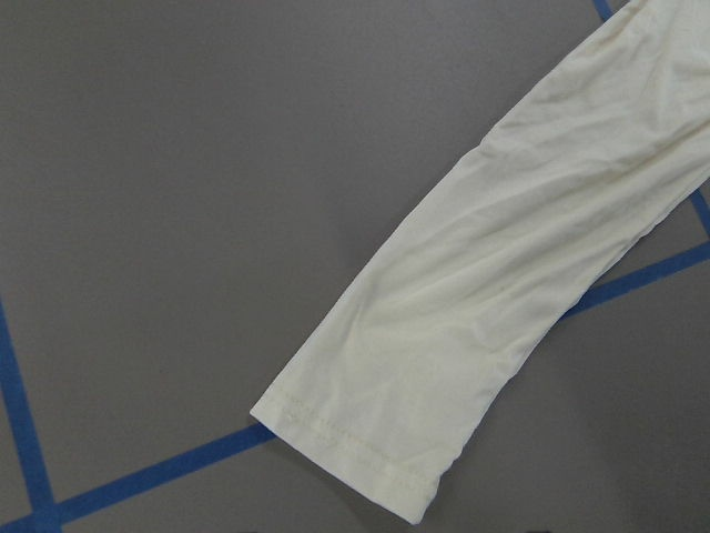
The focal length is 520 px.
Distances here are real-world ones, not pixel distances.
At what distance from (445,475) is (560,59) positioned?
26.6cm

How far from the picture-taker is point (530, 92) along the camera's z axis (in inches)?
12.60

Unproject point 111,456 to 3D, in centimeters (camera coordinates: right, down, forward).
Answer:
(-11.7, 9.0, 24.7)

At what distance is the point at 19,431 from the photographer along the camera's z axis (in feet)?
0.80

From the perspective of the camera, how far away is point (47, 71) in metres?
0.28

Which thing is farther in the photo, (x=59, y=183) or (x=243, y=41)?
(x=243, y=41)

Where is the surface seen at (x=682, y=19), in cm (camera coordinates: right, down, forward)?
(22.5, -17.2, 35.2)

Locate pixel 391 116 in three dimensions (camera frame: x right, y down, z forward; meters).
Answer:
(0.021, -0.091, 0.306)

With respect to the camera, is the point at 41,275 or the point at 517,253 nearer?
the point at 41,275

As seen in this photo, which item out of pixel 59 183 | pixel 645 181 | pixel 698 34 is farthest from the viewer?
pixel 698 34

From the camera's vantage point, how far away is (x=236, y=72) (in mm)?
296

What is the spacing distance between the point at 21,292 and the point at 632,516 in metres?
0.34

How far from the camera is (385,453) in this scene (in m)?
0.26

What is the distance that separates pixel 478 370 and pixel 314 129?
16.3 centimetres

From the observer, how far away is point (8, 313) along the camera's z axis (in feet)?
0.83

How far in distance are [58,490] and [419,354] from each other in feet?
0.61

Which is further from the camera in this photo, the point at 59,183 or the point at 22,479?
the point at 59,183

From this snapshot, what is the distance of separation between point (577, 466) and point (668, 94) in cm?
24.3

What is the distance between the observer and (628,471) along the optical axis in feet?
0.94

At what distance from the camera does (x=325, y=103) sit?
0.30m

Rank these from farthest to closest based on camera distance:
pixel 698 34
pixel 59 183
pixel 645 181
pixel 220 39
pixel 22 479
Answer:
pixel 698 34 → pixel 645 181 → pixel 220 39 → pixel 59 183 → pixel 22 479

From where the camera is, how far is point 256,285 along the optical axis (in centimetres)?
27.4

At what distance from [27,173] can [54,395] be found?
0.12 m
